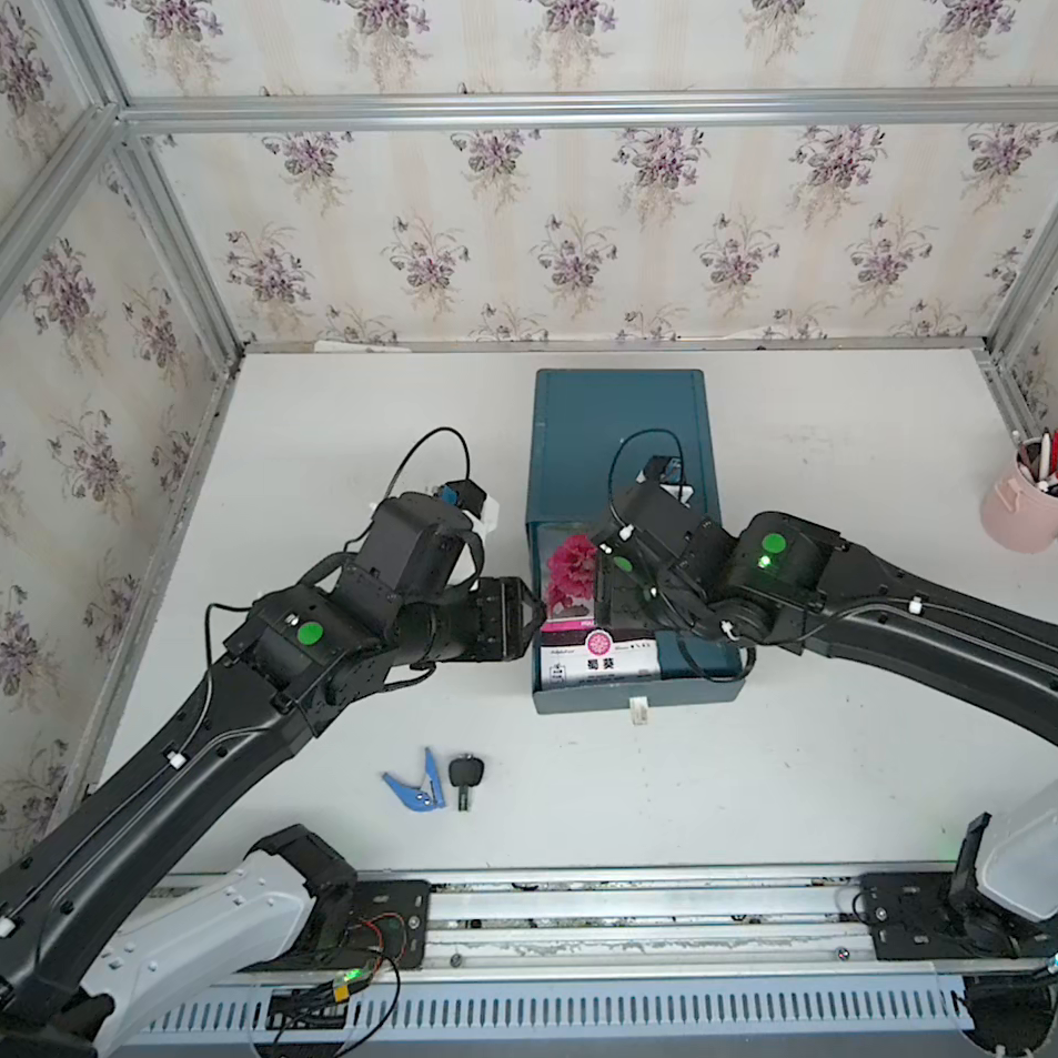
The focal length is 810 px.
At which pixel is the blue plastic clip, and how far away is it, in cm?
(429, 796), 80.1 cm
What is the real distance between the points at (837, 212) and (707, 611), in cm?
75.5
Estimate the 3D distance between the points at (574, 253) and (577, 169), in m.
0.133
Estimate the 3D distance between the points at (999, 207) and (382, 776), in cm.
104.0
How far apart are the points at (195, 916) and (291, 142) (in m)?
0.829
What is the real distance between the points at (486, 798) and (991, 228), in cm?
97.0
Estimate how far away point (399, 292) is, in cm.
118.3
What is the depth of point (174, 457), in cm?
111.8
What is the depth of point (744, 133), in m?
1.023
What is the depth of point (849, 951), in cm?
73.5
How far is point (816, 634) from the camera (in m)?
0.500
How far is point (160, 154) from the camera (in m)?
1.006
